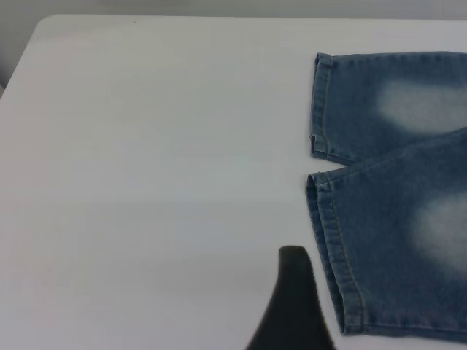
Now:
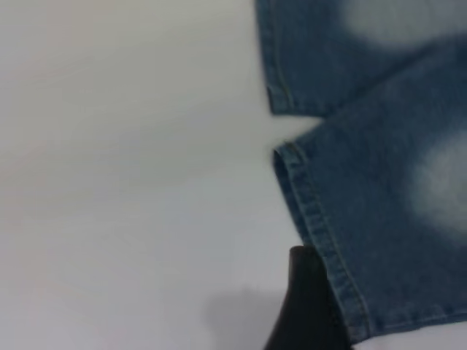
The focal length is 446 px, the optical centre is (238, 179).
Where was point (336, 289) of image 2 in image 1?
on the gripper
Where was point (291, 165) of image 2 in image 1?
[321, 190]
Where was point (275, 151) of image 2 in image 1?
[310, 176]
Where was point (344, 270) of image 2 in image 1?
[349, 274]
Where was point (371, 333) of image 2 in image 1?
[364, 326]
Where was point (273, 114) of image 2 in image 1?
[312, 156]
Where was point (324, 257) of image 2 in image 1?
on the gripper
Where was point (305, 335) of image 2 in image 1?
on the gripper
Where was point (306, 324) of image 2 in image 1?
on the gripper
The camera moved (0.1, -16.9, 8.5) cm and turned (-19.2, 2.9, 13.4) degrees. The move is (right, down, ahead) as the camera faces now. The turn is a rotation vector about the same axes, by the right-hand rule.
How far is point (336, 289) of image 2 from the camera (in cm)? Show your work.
In image 1: it moves with the camera, so can't triangulate
Estimated depth ≈ 9.9 cm
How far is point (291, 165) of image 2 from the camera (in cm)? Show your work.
In image 1: (321, 190)
Lens distortion: small
With the camera's turn undone = (321, 190) rotated by (19.2, -2.9, -13.4) degrees = (284, 19)
Shift in y = 19 − 165 = -146 px
Pixels from centre = 19 − 179 = -160 px
Depth = (focal length × move down − pixels from centre × move ahead) ÷ shift = (446 × (-16.9) − (-160) × 8.5) ÷ (-146) = (-7537.4 − (-1360)) ÷ (-146) = -6177.4 ÷ (-146) = 42.3 cm
